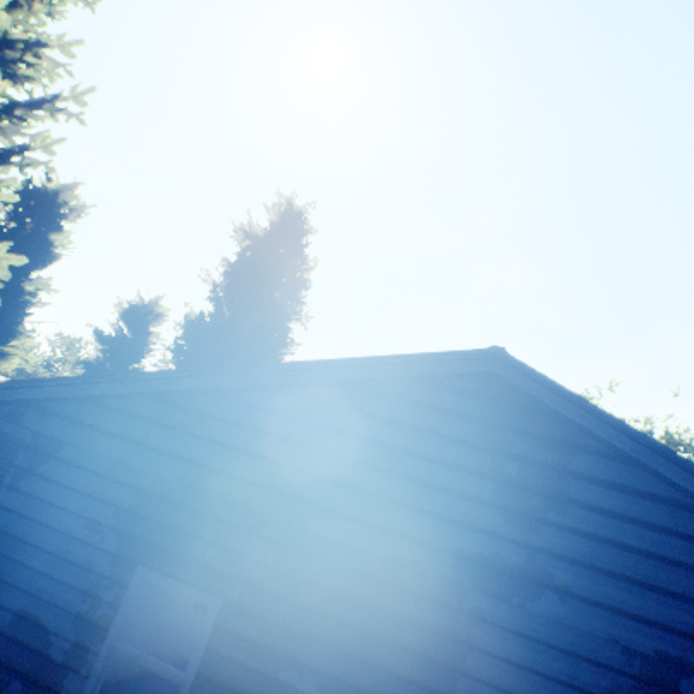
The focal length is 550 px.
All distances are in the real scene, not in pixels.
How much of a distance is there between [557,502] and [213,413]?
381cm

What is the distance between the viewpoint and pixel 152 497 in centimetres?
608

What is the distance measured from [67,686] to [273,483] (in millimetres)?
2887

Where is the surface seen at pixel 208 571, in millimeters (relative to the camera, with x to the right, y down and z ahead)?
(-1467, 2371, 5683)

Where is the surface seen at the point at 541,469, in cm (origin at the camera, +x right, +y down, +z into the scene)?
(196, 125, 568)

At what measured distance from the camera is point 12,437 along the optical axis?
2244 cm

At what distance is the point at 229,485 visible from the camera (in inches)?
237

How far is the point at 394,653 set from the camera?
5.18m

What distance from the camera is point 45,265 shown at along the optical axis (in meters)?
34.9

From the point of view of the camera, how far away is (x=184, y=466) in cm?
617

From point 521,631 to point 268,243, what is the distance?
111 ft

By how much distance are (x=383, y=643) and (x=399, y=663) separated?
0.22m

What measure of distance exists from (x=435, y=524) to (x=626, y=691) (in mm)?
2049

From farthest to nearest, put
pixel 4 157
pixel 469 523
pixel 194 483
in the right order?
pixel 4 157 → pixel 194 483 → pixel 469 523

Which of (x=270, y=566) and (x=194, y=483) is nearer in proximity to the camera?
(x=270, y=566)

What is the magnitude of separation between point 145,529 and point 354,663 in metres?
2.62

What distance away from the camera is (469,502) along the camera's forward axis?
5.64 metres

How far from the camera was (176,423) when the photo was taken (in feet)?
21.0

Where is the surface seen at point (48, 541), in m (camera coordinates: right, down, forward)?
(-3.39, 2.22, 6.02)

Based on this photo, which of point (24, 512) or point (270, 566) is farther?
point (24, 512)

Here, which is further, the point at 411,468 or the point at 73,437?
the point at 73,437

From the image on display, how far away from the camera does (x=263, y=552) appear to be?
5.69 metres

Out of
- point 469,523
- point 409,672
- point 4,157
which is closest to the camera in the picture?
point 409,672
